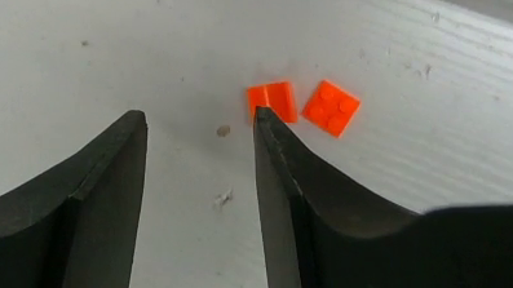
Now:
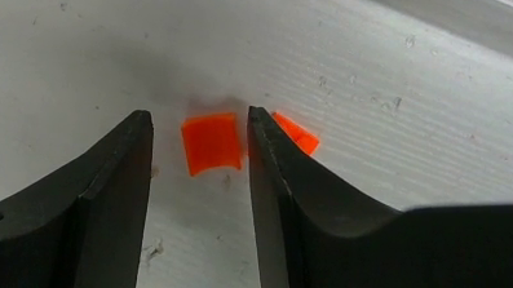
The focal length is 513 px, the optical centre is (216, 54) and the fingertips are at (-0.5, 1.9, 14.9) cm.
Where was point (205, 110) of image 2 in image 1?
[267, 79]
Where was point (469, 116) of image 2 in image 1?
[493, 81]
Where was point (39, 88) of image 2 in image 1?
[139, 65]
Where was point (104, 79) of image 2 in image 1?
[188, 56]
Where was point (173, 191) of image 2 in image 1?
[242, 147]
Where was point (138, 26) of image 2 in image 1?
[215, 13]
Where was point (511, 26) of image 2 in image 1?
out of view
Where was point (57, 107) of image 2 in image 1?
[152, 80]
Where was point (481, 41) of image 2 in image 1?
[498, 16]
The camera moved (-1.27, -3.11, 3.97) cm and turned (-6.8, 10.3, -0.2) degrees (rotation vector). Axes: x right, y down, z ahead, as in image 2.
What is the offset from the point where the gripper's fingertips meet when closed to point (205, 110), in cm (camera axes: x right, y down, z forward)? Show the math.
Same point in image 1: (267, 79)
Lens distortion: small
Without the rotation = (267, 79) rotated by (6.8, -10.3, 0.2) degrees = (174, 18)
Shift in y = 18 - 110 = -92 px
Pixels from centre = 18 - 54 = -36 px
Depth = (focal length * move down - pixels from centre * move ahead) / shift = (513 * (-3.11) - (-36) * 3.97) / (-92) = (-1595.43 - (-142.92)) / (-92) = -1452.51 / (-92) = 15.8 cm
Right of the camera = (x - centre x) * depth / focal length = (205 - 216) * 15.8 / 513 = -0.3 cm
Down from the camera = (y - centre y) * depth / focal length = (110 - 54) * 15.8 / 513 = 1.7 cm
Offset = (right, down, depth) - fingertips = (-0.3, 1.7, 15.8) - (-0.5, 1.9, 14.9) = (0.2, -0.2, 0.9) cm
Is that point where the fingertips would close? maybe
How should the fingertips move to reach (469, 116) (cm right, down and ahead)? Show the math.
Same point in image 1: (493, 81)
Lens distortion: small
Without the rotation = (493, 81) rotated by (6.8, -10.3, 0.2) degrees = (383, 21)
Shift in y = 21 - 116 = -95 px
Pixels from centre = 21 - 54 = -33 px
Depth = (focal length * move down - pixels from centre * move ahead) / shift = (513 * (-3.11) - (-33) * 3.97) / (-95) = (-1595.43 - (-131.01)) / (-95) = -1464.42 / (-95) = 15.4 cm
Right of the camera = (x - centre x) * depth / focal length = (469 - 216) * 15.4 / 513 = 7.6 cm
Down from the camera = (y - centre y) * depth / focal length = (116 - 54) * 15.4 / 513 = 1.9 cm
Offset = (right, down, depth) - fingertips = (7.6, 1.9, 15.4) - (-0.5, 1.9, 14.9) = (8.1, 0.0, 0.5) cm
Is that point where the fingertips would close? no
